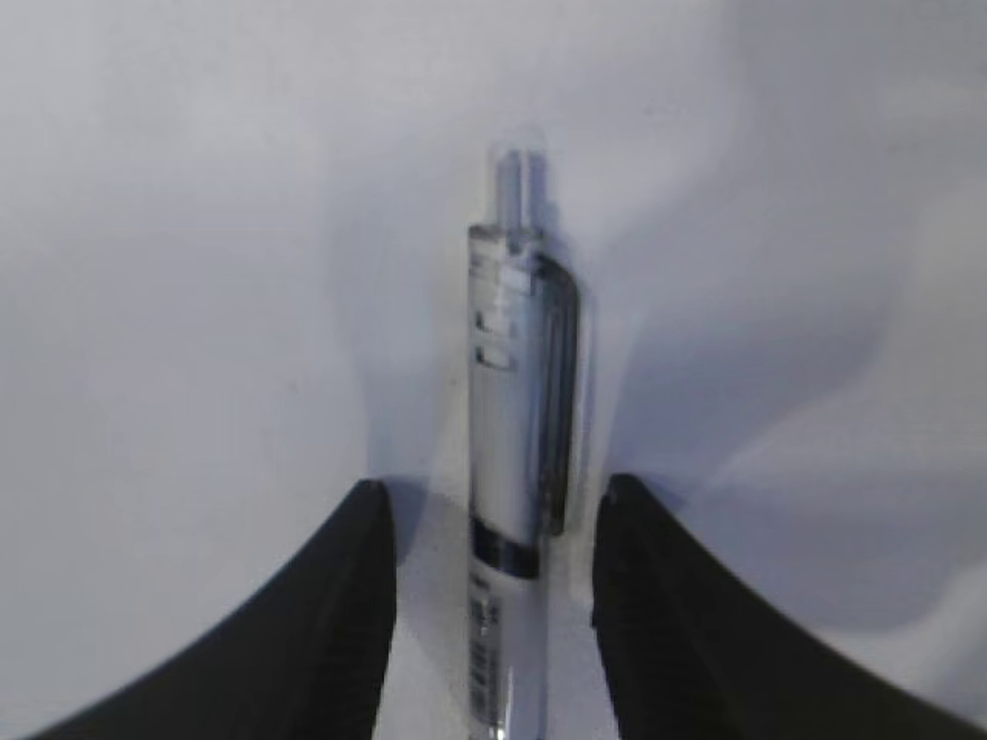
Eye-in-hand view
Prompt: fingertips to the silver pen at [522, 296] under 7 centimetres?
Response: Yes.

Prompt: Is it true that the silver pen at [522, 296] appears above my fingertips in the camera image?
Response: Yes.

